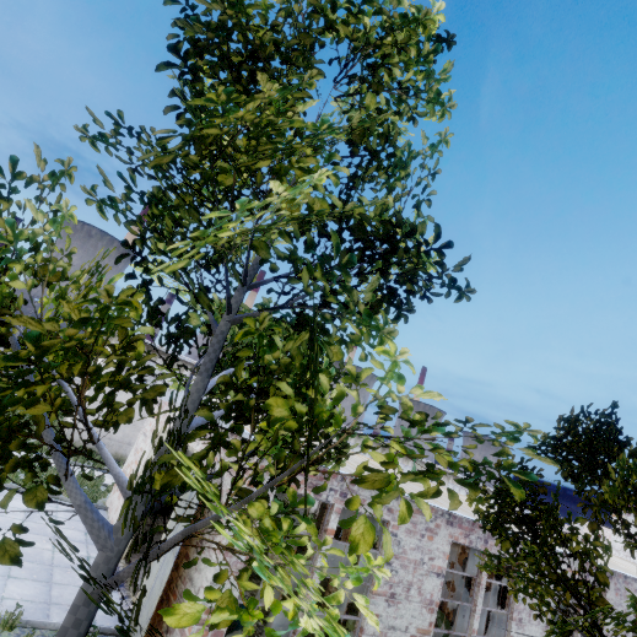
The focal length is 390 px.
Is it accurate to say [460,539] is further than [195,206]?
Yes

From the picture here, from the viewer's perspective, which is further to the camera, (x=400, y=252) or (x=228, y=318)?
(x=228, y=318)

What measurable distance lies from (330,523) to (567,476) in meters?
5.66

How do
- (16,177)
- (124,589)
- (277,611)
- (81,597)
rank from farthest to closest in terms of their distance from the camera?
(124,589) > (81,597) > (16,177) > (277,611)

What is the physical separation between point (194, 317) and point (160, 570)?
749 centimetres

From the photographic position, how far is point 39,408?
3017mm

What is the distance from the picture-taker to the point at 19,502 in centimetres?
1458

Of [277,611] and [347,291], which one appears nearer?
[277,611]

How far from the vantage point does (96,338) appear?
304 cm

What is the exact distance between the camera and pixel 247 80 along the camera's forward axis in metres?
4.86

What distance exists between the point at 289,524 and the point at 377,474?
1.87 m

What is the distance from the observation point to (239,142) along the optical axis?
14.3ft

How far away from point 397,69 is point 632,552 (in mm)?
8953

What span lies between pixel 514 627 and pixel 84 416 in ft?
51.5

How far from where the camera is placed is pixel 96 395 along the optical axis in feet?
11.6

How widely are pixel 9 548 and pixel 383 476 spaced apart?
3019 millimetres

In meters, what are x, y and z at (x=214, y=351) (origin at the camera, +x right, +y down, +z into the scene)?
(-1.21, 0.38, 4.58)

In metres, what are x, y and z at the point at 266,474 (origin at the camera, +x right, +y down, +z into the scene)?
(-1.16, 3.49, 8.98)

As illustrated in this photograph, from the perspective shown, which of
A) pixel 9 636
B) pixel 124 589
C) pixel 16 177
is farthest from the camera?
pixel 124 589

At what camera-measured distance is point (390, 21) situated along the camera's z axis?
416cm

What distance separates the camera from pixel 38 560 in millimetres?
11240

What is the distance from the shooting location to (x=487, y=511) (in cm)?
772

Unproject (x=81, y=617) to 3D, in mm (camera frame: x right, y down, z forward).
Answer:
(-2124, 2675, 3626)
